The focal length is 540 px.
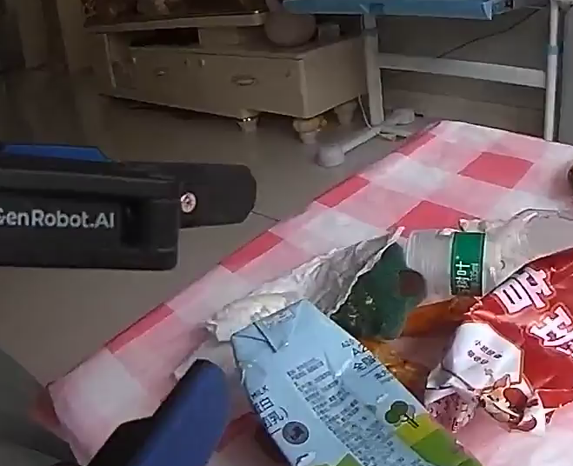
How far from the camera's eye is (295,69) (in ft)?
5.182

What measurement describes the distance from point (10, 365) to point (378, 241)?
0.619m

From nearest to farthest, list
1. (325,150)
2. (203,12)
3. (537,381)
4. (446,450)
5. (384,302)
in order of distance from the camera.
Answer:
(446,450)
(537,381)
(384,302)
(325,150)
(203,12)

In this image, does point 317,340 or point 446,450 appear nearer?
point 446,450

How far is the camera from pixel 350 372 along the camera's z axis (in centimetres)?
22.9

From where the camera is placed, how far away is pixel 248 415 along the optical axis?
279 mm

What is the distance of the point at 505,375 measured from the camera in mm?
218

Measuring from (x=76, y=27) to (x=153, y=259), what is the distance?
4145 millimetres

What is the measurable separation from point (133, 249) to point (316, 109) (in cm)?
160.6

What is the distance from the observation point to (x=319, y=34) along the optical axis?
65.63 inches

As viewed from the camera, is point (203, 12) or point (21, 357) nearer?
point (21, 357)

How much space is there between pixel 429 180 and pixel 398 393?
0.291 meters

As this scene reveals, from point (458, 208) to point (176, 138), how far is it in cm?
171.9

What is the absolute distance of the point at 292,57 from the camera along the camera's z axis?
1.571 m

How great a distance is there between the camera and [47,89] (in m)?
3.390

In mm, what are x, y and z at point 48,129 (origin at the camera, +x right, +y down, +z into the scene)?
(-1260, -498, 2534)

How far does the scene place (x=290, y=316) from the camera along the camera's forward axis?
24.1 centimetres

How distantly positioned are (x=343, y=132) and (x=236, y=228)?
593mm

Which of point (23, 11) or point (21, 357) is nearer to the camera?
point (21, 357)

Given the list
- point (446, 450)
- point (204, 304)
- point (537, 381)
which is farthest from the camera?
point (204, 304)

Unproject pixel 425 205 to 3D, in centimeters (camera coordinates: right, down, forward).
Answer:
(11.5, -2.3, 43.4)

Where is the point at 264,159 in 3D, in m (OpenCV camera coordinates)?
(-0.072, -0.227, 1.676)

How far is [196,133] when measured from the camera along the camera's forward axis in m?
2.013
